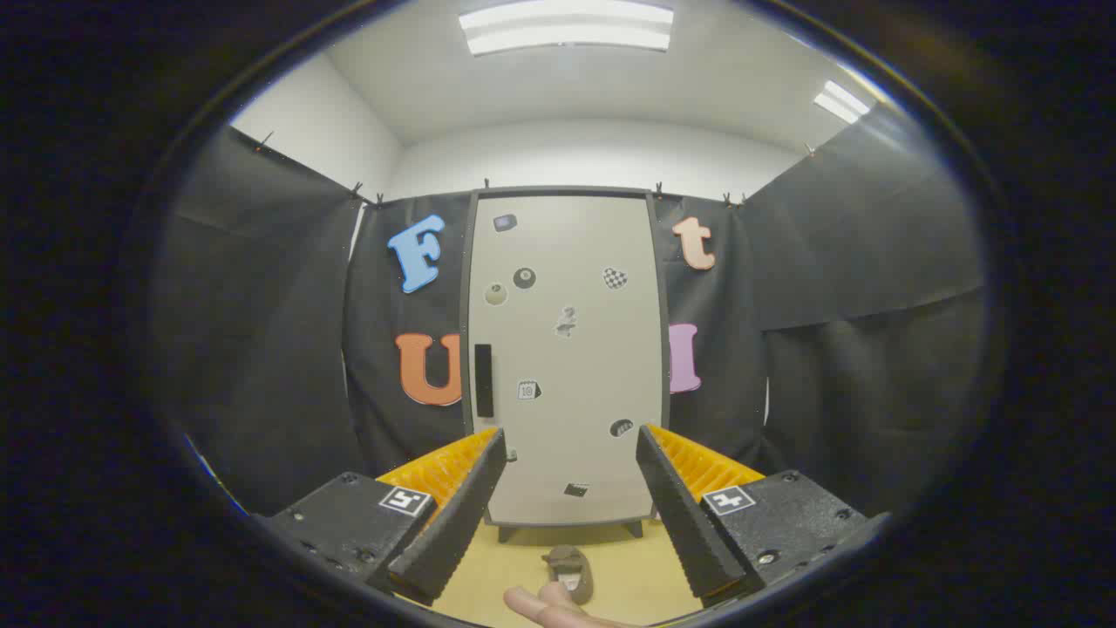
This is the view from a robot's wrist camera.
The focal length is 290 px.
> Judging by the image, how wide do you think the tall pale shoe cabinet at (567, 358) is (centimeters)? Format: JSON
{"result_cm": 34.8}
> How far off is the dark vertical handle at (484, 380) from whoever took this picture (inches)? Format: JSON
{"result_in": 18.4}
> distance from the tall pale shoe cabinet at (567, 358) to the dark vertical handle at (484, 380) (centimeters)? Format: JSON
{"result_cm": 15.0}
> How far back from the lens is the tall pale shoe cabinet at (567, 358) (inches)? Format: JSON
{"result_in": 19.3}
